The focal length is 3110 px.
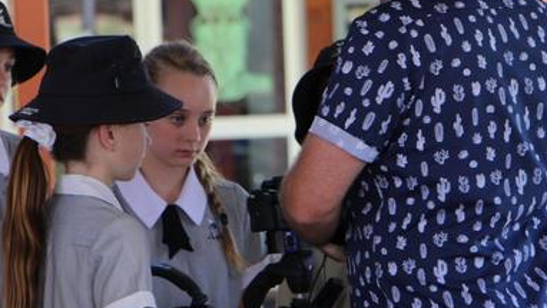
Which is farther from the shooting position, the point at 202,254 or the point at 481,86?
the point at 202,254

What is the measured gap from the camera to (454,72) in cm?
465

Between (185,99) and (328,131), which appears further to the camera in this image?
(185,99)

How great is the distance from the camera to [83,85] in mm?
5244

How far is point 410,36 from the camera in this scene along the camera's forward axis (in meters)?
4.64

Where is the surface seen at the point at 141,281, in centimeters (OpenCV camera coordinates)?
(-21, 20, 493)

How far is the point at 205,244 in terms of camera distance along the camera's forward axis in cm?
591

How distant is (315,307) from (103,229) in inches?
35.7

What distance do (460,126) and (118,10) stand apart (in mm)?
15177

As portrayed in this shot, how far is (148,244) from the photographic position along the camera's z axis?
5247mm

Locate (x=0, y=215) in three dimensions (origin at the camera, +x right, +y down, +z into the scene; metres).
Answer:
(-0.54, 0.12, 6.18)

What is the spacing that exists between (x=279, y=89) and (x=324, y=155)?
15120mm

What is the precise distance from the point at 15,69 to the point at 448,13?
2.14 m

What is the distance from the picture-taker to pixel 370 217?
481 centimetres

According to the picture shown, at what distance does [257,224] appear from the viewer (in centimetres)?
567

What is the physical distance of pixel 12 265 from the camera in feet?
16.8

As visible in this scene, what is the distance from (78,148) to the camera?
5.20 m

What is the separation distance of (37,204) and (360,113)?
0.80 metres

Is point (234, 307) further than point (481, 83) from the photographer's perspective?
Yes

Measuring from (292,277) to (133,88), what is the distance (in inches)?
22.4

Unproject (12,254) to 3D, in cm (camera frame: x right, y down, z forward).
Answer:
(-43, 17, 514)
